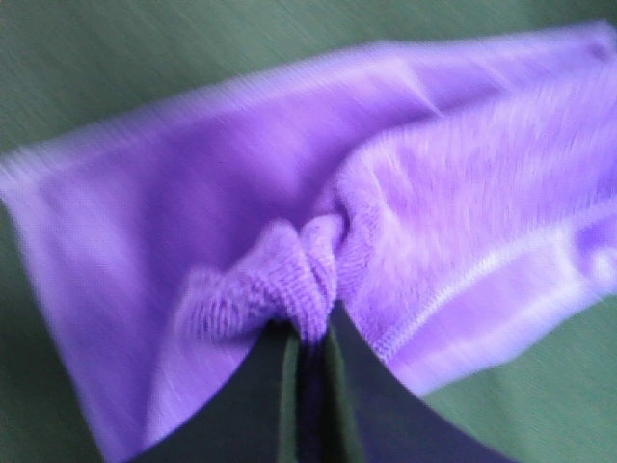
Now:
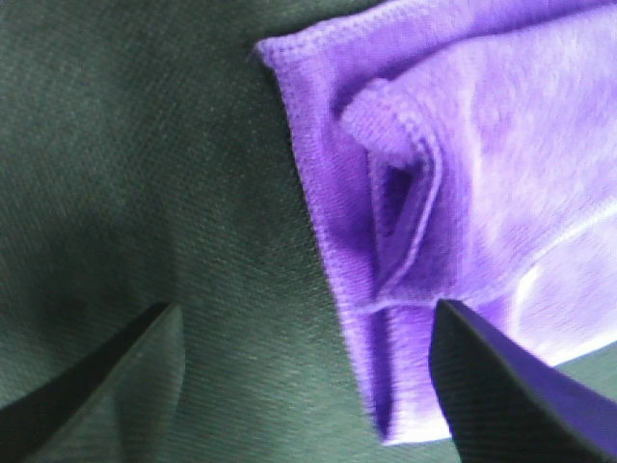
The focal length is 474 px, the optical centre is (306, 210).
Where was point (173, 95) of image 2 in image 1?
out of view
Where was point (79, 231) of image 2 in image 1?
out of view
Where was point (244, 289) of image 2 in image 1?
out of view
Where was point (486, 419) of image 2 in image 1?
on the gripper
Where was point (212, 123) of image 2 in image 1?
out of view
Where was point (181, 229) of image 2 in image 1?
out of view
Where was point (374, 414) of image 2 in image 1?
out of view
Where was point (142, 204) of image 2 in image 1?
out of view
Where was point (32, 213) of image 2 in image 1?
out of view
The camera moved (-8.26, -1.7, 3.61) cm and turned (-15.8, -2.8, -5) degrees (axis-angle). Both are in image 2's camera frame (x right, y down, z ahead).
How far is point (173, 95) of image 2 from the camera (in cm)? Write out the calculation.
In image 1: out of view, so can't triangulate
Depth ≈ 12.9 cm
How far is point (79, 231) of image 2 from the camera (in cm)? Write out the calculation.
In image 1: out of view, so can't triangulate
Depth ≈ 12.9 cm
